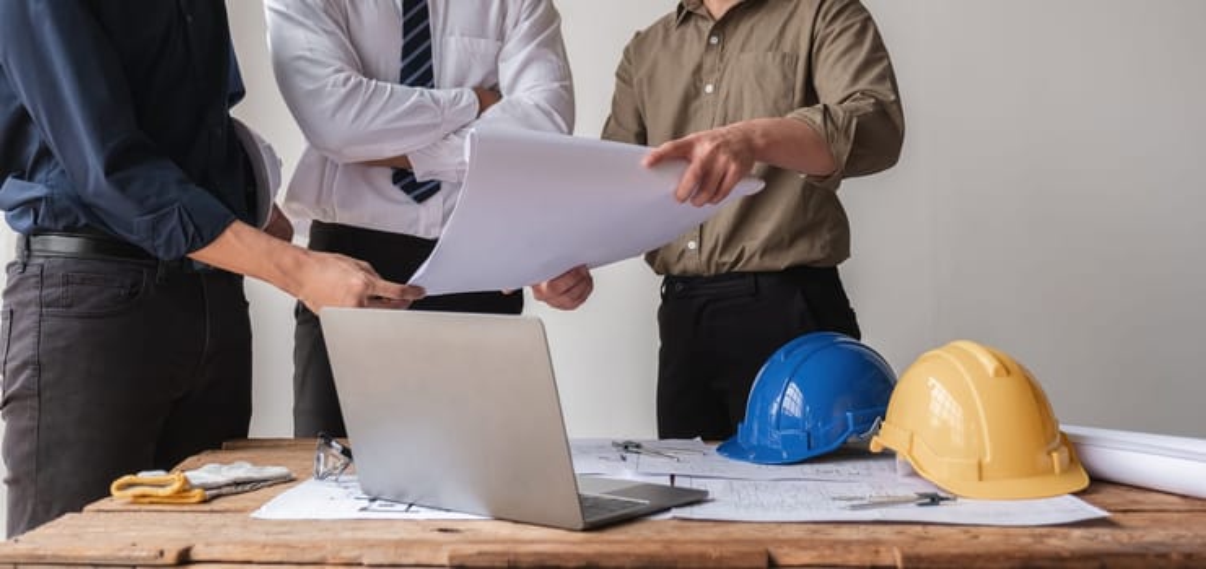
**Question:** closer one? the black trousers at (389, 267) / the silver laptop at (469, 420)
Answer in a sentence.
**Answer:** Looking at the black trousers at (389, 267) and the silver laptop at (469, 420), what sits nearer the lens is the silver laptop.

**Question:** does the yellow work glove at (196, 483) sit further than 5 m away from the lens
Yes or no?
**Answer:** no

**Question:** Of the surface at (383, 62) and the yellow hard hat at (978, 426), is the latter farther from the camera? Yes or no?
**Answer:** no

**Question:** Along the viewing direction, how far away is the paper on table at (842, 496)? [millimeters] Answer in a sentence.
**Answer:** The z-distance from the camera to the paper on table at (842, 496) is 1902 mm.

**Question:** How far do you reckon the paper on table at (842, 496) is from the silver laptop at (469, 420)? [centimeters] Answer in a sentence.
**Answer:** The silver laptop at (469, 420) lies at a distance from the paper on table at (842, 496) of about 46.0 cm.

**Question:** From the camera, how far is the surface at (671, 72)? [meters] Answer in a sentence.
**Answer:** Measured from the camera, the surface at (671, 72) is 2.906 m away.

